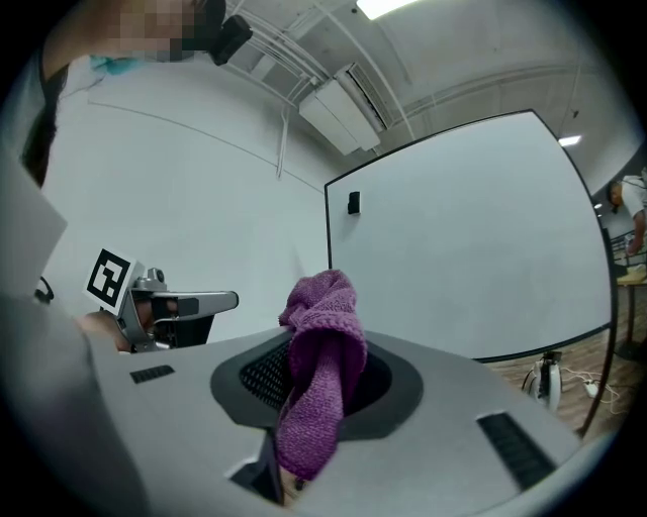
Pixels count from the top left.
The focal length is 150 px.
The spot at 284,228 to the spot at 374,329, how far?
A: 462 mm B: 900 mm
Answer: B
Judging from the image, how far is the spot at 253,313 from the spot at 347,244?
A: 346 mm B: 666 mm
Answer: B
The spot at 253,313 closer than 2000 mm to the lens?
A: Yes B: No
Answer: A
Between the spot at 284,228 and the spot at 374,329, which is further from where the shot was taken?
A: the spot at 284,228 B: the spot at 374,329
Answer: A
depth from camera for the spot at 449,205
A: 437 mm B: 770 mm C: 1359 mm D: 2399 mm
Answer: A
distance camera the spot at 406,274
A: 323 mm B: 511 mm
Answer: B
